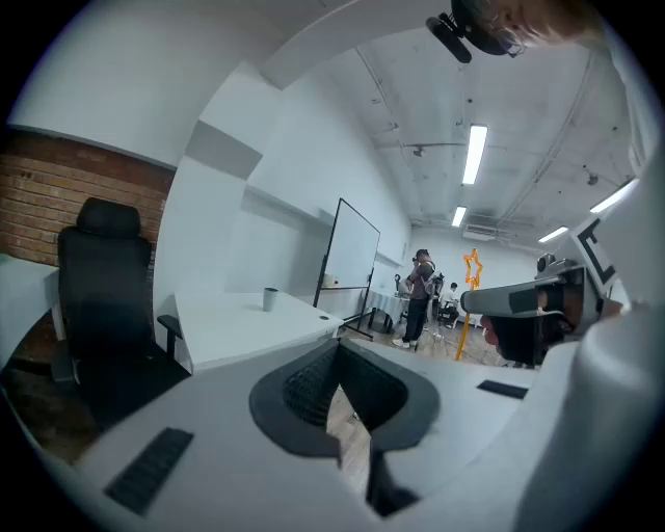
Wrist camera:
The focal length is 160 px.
| the spot at pixel [349, 291] distance from viewpoint | 243 cm |
| camera range to the spot at pixel [403, 213] | 382 cm |
| deeper object, the spot at pixel [371, 171] vs the spot at pixel [471, 248] | The spot at pixel [471, 248] |
| the spot at pixel [291, 210] depth | 133 cm |
| shallower of the spot at pixel [453, 295] and the spot at pixel [363, 139] | The spot at pixel [363, 139] |
| Distance (the spot at pixel [291, 210], the spot at pixel [471, 248]) | 529 cm |
